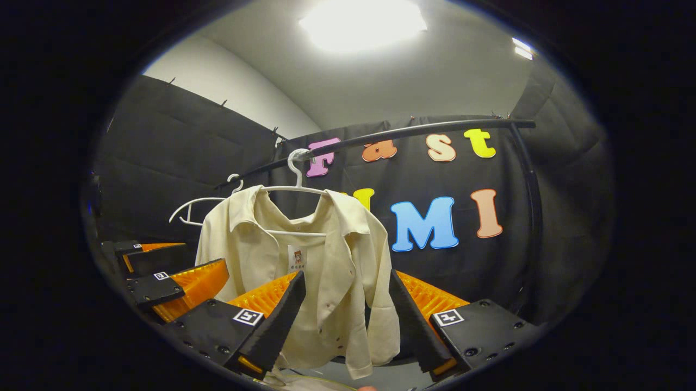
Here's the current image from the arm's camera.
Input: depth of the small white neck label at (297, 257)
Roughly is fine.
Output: Approx. 0.32m
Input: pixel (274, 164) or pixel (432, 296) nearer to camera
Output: Pixel (432, 296)
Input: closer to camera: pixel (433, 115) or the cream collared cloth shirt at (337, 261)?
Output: The cream collared cloth shirt at (337, 261)
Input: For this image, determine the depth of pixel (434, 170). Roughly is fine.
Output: Approx. 0.88m
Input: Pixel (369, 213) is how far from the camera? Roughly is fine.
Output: Approx. 0.38m
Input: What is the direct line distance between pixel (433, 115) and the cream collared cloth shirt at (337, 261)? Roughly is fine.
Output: Approx. 1.30m
